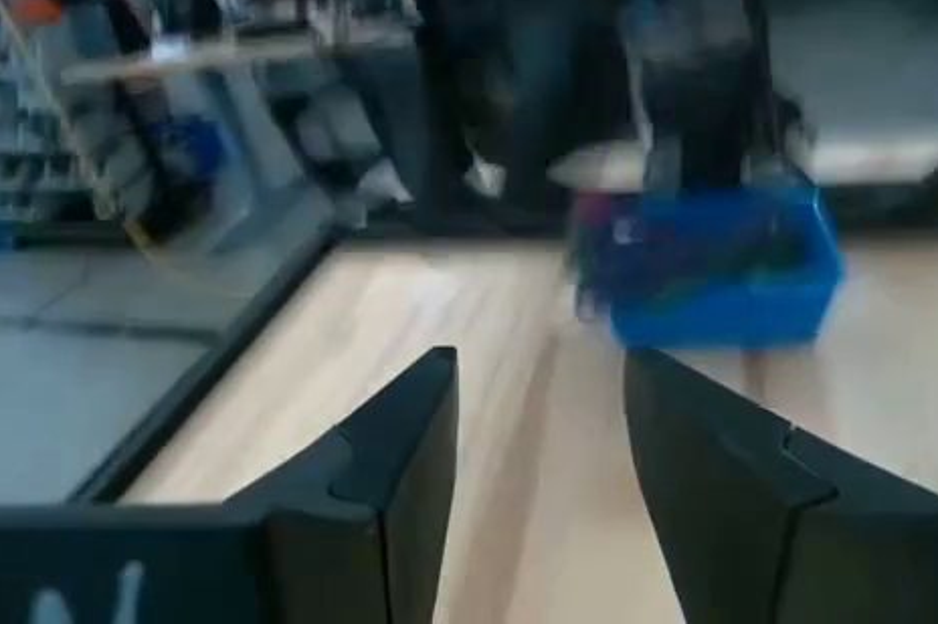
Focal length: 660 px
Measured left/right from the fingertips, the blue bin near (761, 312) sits 0.160m right.
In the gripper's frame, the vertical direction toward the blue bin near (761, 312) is down.
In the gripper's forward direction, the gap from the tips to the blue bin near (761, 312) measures 0.277m.
